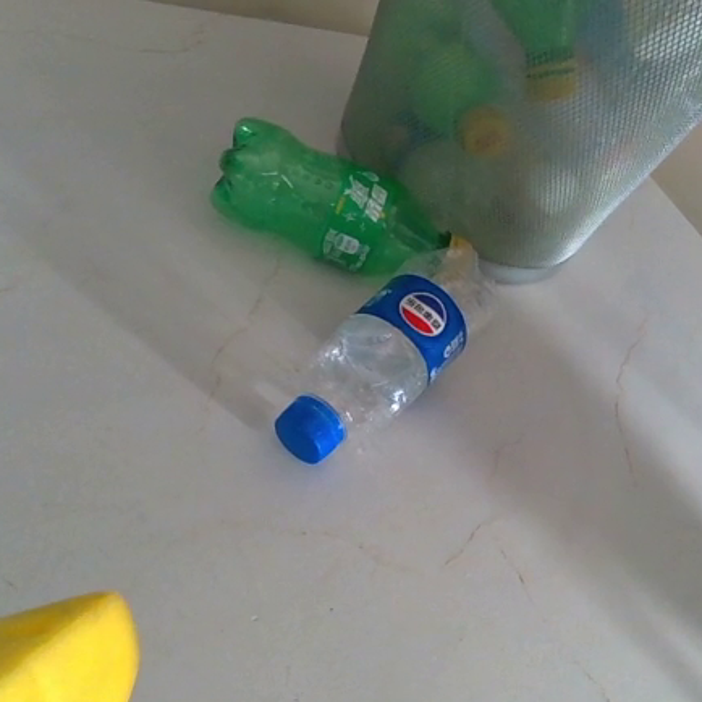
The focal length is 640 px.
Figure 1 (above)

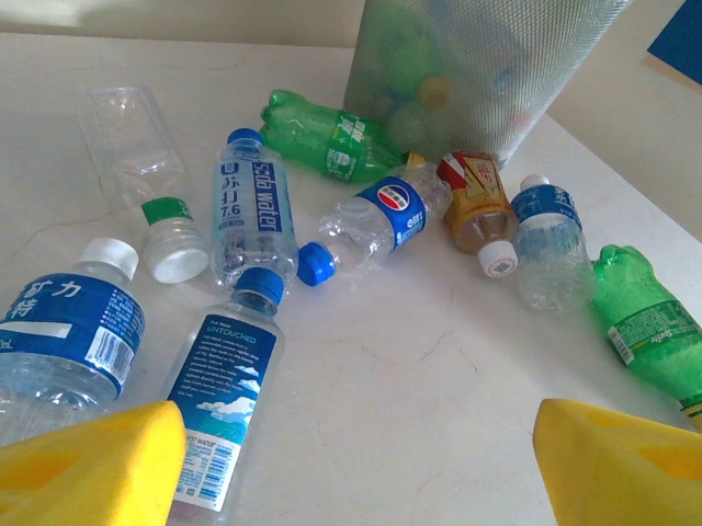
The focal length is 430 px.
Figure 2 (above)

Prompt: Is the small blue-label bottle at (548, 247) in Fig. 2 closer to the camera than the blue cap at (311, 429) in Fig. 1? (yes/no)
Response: No.

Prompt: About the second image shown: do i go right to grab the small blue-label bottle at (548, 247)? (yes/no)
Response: Yes.

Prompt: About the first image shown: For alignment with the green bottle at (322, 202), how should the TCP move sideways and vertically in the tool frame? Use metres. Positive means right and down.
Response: (-0.059, -0.009)

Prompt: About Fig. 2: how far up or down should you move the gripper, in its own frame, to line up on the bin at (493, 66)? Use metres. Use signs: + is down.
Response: -0.065

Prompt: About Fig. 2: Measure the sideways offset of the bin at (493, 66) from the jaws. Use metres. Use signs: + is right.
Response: 0.120

